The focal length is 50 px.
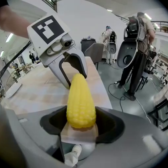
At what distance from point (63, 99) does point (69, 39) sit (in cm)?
16.1

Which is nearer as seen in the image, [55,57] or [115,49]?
[55,57]

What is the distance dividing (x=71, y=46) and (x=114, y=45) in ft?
8.028

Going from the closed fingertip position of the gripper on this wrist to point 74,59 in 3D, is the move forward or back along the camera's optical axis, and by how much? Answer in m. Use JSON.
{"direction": "forward", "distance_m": 0.051}

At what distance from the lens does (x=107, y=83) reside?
1.174 m

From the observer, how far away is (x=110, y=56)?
197.0 centimetres

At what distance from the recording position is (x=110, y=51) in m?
1.771

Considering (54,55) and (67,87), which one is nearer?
(54,55)

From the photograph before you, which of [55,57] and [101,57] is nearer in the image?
[55,57]

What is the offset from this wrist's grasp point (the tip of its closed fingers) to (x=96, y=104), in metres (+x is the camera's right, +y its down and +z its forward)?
(0.046, 0.001, 0.012)

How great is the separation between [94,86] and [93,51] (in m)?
0.854

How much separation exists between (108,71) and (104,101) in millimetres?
1735

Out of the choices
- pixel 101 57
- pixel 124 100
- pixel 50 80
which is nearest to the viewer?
pixel 50 80

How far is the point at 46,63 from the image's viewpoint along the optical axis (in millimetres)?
96

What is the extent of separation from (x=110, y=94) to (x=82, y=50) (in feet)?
5.993

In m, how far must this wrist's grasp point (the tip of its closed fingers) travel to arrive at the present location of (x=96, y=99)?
0.054

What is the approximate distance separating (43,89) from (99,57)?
1.116 meters

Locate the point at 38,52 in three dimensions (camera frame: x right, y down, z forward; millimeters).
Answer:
(-99, -69, 72)

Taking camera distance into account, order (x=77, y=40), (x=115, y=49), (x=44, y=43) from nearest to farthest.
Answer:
(x=44, y=43) → (x=115, y=49) → (x=77, y=40)

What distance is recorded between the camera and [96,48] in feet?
2.455

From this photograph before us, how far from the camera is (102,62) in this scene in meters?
2.335

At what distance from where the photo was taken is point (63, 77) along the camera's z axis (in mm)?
124

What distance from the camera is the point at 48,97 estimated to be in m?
0.139

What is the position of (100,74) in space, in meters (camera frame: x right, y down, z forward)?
(0.504, -0.297, 1.484)

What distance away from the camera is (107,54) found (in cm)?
192.8

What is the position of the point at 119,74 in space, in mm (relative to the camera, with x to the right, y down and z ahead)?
(1175, -302, 1452)

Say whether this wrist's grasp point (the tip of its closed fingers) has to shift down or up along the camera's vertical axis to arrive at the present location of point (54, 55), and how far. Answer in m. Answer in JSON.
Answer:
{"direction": "up", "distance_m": 0.120}
